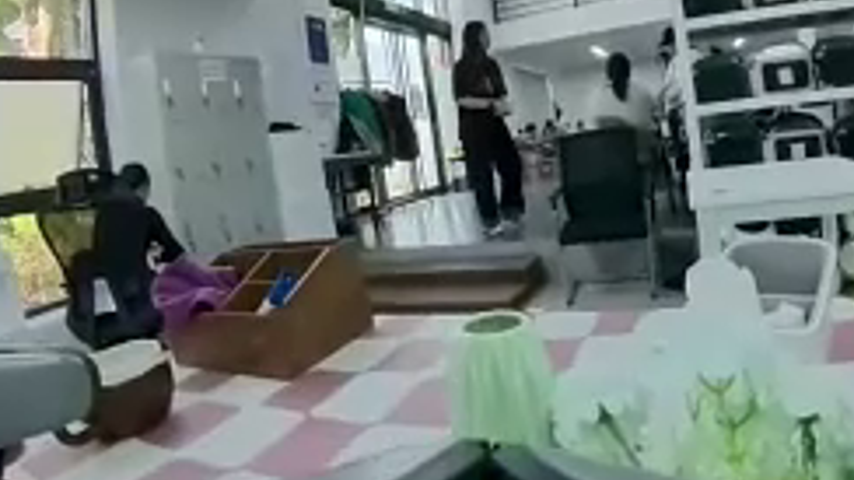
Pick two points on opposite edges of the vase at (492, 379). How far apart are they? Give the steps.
Real size ≈ 4.6 cm
Edge pixels: (449, 377), (554, 383)
Apparent size = √((554 − 449)² + (383 − 377)²) = 105 px
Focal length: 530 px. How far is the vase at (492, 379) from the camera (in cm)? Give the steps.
Depth = focal length × real size / apparent size = 530 × 4.6 / 105 = 23.2 cm
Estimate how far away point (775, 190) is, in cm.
138.8
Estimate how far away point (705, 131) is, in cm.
259.6
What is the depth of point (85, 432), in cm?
35.7
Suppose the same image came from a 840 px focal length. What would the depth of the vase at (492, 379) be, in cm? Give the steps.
Depth = focal length × real size / apparent size = 840 × 4.6 / 105 = 36.8 cm
